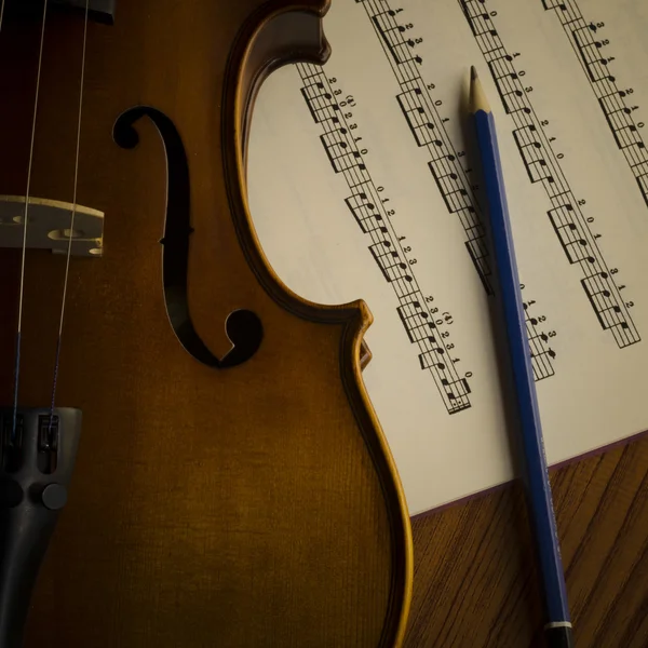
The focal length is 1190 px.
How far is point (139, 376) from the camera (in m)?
0.289
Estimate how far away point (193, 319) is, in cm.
29.6
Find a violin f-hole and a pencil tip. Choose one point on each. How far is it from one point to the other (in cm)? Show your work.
Violin f-hole: at (179, 246), depth ≈ 30.0 cm
Pencil tip: at (476, 93), depth ≈ 36.1 cm
Gap in the image plane ≈ 9.7 cm
Depth gap = 36.1 - 30.0 = 6.1 cm
Distance = √(gap in the image plane² + depth gap²) = √(9.7² + 6.1²) = 11.5 cm
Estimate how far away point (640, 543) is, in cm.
35.4
